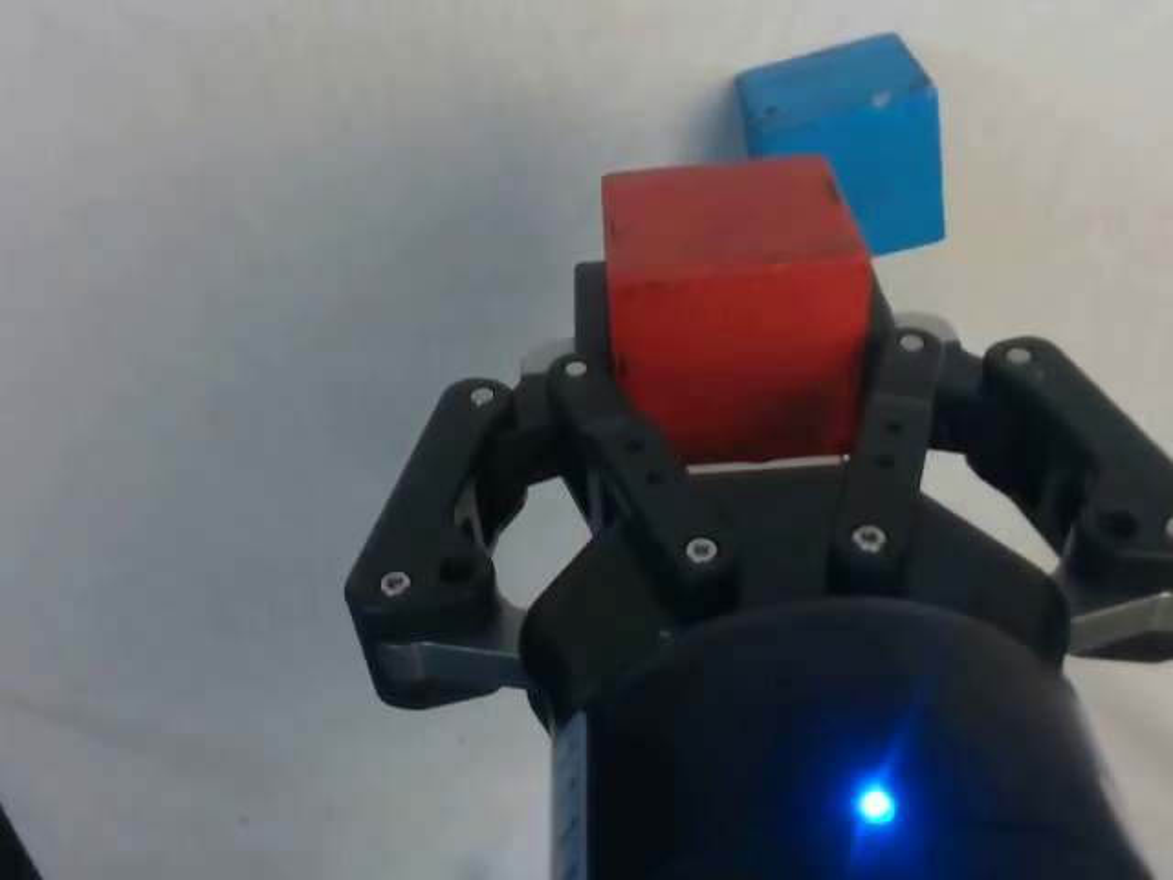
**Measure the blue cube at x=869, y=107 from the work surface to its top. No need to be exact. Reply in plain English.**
I'd say 5 centimetres.

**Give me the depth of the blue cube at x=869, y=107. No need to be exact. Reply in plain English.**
31 centimetres from the camera.

